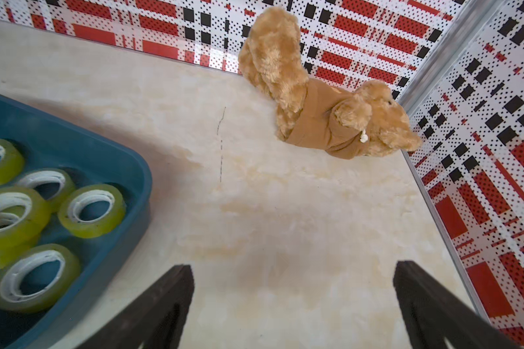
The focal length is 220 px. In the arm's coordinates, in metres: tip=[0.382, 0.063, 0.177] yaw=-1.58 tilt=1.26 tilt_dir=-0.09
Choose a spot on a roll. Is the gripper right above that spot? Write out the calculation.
Roll: pixel (84, 228)
Going straight down, the gripper lands at: (244, 343)
Offset right in the picture ≈ -0.172 m
Offset up in the picture ≈ 0.073 m
Picture right, in the arm's axes = (cos(yaw), sin(yaw)) = (cos(-1.58), sin(-1.58)) = (-0.009, -1.000)
Picture up, in the arm's axes = (-sin(yaw), cos(yaw)) = (1.000, -0.009)
Move = offset right × picture right + offset up × picture up = -0.172 × (-0.009, -1.000) + 0.073 × (1.000, -0.009) = (0.075, 0.171) m
New position = tip + move = (0.382, 0.063) + (0.075, 0.171) = (0.457, 0.234) m
Distance to move = √(0.075² + 0.171²) = 0.187 m
Lined up (within 0.02 m)? 0.187 ≥ 0.02, so no
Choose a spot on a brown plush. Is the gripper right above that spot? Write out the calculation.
Brown plush: pixel (327, 118)
Going straight down, the gripper lands at: (244, 343)
Offset right in the picture ≈ 0.075 m
Offset up in the picture ≈ 0.241 m
Picture right, in the arm's axes = (cos(yaw), sin(yaw)) = (cos(-1.58), sin(-1.58)) = (-0.009, -1.000)
Picture up, in the arm's axes = (-sin(yaw), cos(yaw)) = (1.000, -0.009)
Move = offset right × picture right + offset up × picture up = 0.075 × (-0.009, -1.000) + 0.241 × (1.000, -0.009) = (0.240, -0.077) m
New position = tip + move = (0.382, 0.063) + (0.240, -0.077) = (0.622, -0.014) m
Distance to move = √(0.240² + (-0.077)²) = 0.252 m
Lined up (within 0.02 m)? 0.252 ≥ 0.02, so no
